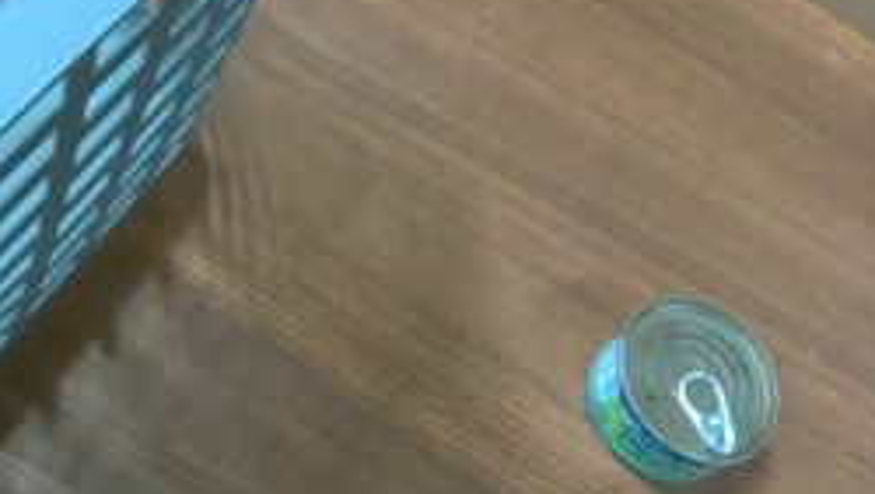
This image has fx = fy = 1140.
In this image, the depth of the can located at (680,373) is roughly 48.3 centimeters.
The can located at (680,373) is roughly 7.1 centimeters across.
